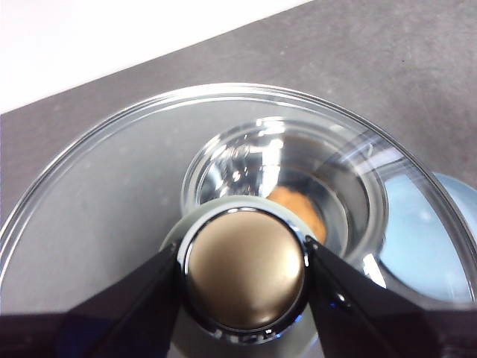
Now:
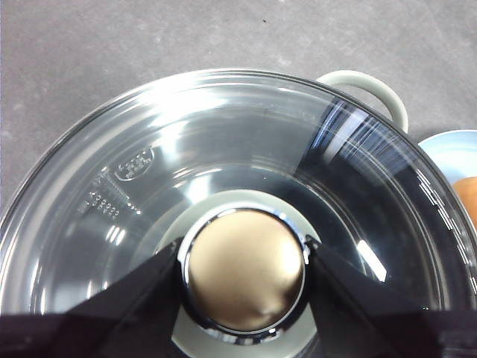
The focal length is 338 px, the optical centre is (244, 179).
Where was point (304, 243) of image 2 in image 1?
on the gripper
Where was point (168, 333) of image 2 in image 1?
on the gripper
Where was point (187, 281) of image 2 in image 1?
moved
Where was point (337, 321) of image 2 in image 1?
on the gripper
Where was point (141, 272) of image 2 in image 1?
on the gripper
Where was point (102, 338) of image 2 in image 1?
on the gripper
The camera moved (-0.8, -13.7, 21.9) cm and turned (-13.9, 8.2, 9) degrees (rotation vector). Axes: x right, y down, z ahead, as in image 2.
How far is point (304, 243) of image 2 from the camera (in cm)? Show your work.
Match in image 1: it moves with the camera, so can't triangulate
Estimated depth ≈ 11.7 cm
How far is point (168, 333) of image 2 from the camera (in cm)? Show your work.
Match in image 1: it moves with the camera, so can't triangulate
Estimated depth ≈ 10.4 cm
